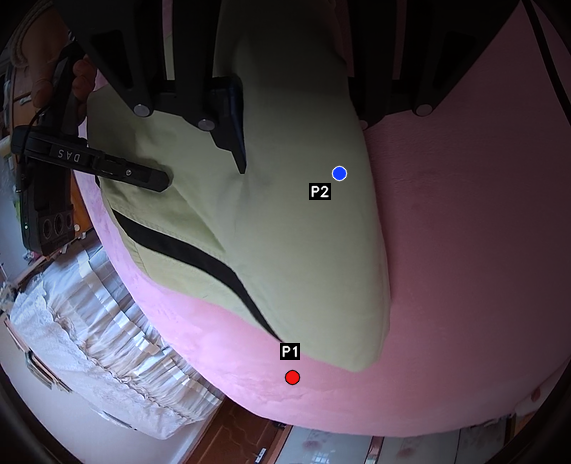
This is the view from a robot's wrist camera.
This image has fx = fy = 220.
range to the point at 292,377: 366 mm
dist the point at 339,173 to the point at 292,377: 438 mm
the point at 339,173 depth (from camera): 83 mm
